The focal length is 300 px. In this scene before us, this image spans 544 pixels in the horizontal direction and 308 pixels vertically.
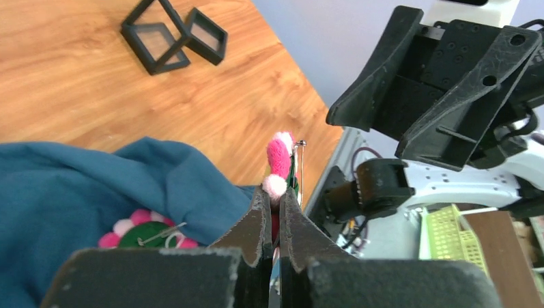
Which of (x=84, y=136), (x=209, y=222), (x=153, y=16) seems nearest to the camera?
(x=209, y=222)

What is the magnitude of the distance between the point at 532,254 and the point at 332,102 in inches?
166.44

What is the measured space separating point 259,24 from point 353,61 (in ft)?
0.769

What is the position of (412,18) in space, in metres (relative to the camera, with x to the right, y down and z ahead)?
(0.108, -0.105, 0.225)

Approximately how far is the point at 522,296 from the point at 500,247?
50.3cm

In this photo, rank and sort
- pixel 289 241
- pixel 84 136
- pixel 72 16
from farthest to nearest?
pixel 72 16 → pixel 84 136 → pixel 289 241

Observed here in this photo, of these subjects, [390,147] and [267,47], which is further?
[390,147]

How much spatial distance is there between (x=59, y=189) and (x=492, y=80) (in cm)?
30.9

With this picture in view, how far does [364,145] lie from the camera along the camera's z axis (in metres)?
0.773

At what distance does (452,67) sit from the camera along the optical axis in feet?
0.711

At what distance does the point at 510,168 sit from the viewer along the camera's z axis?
1.323 feet

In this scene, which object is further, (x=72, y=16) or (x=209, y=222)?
(x=72, y=16)

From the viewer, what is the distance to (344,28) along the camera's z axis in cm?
66.5

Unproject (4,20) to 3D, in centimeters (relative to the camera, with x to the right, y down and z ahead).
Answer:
(-26.0, -13.0, 29.4)

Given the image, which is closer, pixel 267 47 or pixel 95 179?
pixel 95 179

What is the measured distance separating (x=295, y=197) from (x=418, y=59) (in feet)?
0.596

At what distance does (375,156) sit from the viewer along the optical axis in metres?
0.781

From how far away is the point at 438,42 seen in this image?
22.6cm

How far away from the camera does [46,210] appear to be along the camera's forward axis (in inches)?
8.56

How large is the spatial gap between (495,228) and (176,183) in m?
4.030

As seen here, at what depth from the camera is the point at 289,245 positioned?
0.257ft

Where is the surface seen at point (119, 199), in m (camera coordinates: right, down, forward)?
(-0.122, 0.036, 0.238)

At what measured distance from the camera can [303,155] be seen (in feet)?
1.842
